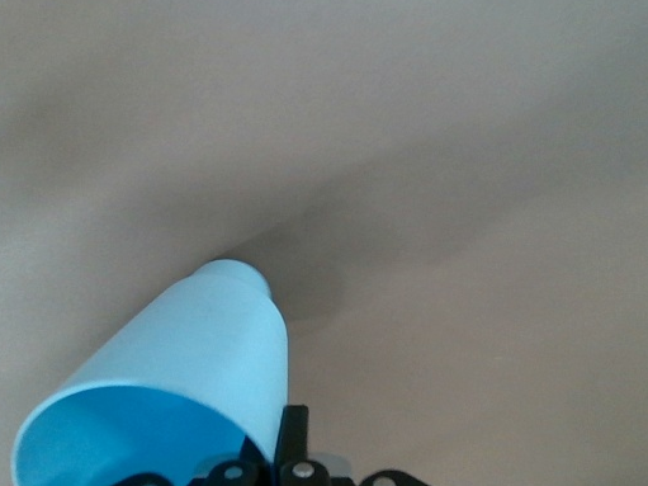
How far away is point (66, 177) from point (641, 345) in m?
0.401

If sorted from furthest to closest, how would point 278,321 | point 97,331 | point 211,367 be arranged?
point 97,331
point 278,321
point 211,367

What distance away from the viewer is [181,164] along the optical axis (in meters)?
0.295

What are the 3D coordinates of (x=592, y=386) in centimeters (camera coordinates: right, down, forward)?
(19.7, 10.5, 36.0)

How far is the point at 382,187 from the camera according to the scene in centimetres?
30.4

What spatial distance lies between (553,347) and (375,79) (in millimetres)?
223

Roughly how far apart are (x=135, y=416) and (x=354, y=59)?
0.703 feet

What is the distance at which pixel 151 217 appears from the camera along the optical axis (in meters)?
0.305

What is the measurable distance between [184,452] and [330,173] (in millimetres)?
178

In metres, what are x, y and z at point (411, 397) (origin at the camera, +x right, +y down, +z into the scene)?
(0.064, 0.113, 0.359)

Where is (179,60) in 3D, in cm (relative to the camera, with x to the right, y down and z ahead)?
(-8.2, -10.3, 27.6)

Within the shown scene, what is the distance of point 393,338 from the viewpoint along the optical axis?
0.342 metres

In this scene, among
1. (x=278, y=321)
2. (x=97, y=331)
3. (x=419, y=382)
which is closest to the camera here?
(x=278, y=321)

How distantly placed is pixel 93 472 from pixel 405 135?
23.1 centimetres

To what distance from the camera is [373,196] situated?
306mm

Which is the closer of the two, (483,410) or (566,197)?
(566,197)

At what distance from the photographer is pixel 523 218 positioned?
31.3 centimetres

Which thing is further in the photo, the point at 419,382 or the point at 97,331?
the point at 419,382

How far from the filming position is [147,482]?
0.356ft

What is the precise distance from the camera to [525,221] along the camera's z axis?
31.3cm

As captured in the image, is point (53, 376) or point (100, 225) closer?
point (100, 225)

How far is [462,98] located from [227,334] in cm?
20.3

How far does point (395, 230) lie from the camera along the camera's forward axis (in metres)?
0.315
